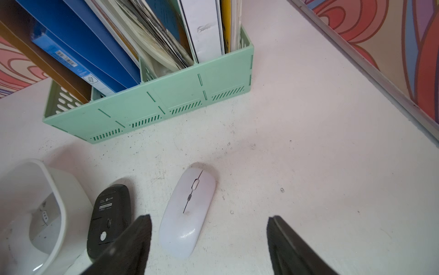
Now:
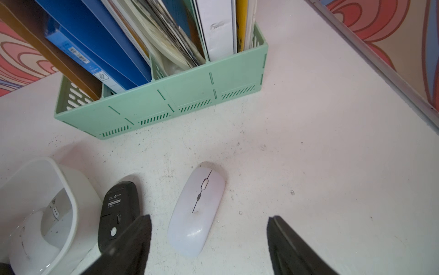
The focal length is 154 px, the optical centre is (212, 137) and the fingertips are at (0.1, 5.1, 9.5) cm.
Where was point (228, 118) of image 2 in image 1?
[218, 119]
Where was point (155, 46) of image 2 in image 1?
[144, 49]
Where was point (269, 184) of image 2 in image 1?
[260, 182]
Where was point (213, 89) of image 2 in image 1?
[203, 90]
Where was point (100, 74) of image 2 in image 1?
[88, 78]
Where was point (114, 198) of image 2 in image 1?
[106, 201]
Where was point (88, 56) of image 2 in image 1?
[76, 60]
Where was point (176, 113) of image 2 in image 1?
[167, 115]
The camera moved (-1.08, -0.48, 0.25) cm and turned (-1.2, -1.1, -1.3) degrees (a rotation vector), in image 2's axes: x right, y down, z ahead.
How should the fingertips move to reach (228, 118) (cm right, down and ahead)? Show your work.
In image 1: (218, 119)
Lens distortion: small
With the camera's turn undone = (218, 119) rotated by (1.2, 1.1, 1.3) degrees = (221, 116)
Parallax in x = 221 − 228 = -7 px, too small to triangulate
Depth by eye ≈ 27.8 cm
Right of the camera ≈ 2.9 cm
Down from the camera ≈ -3.1 cm
Offset = (right, down, depth) − fingertips = (2.9, -3.1, 27.8) − (0.1, 5.1, 9.5) = (2.8, -8.2, 18.3) cm
Would the fingertips close on that exact spot? no
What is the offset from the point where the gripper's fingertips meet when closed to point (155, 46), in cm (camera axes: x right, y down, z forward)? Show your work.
In image 1: (144, 49)
Lens distortion: small
With the camera's turn undone = (144, 49) rotated by (1.2, 1.1, 1.3) degrees = (149, 44)
Parallax in x = 149 − 155 = -6 px, too small to triangulate
Depth by eye ≈ 23.2 cm
Right of the camera ≈ -8.6 cm
Down from the camera ≈ -12.8 cm
Offset = (right, down, depth) − fingertips = (-8.6, -12.8, 23.2) − (0.1, 5.1, 9.5) = (-8.7, -17.9, 13.7) cm
Would the fingertips close on that exact spot? no
